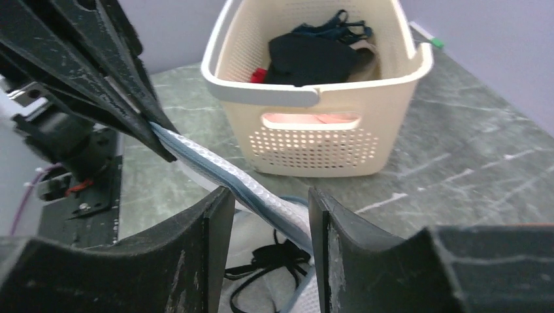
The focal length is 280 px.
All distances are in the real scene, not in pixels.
Straight-line distance, the point at x=402, y=104 to the point at x=189, y=104: 0.441 m.
The actual distance between the point at x=153, y=177 and the point at x=122, y=203 is close to 0.063 m.
Depth-wise, of the point at x=153, y=177 and the point at x=402, y=104, the nearer is the point at x=402, y=104.
Measured from the camera, the closer of the point at x=189, y=104 and the point at x=487, y=133 is the point at x=487, y=133.
The point at x=157, y=233 lies at a distance from the point at x=487, y=133 of about 0.554 m.
Looking through the camera, the point at x=157, y=233 is about 0.081 m away.
